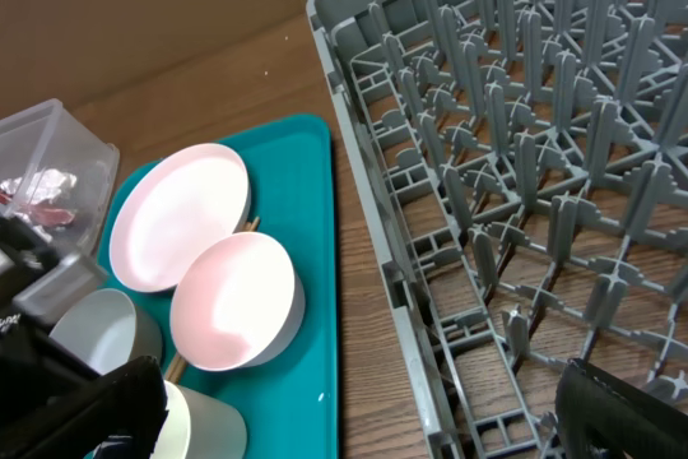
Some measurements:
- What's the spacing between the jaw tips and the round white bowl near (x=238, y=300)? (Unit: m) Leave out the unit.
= 0.307
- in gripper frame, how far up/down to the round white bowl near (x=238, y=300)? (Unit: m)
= down 0.147
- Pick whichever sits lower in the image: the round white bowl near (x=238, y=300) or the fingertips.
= the fingertips
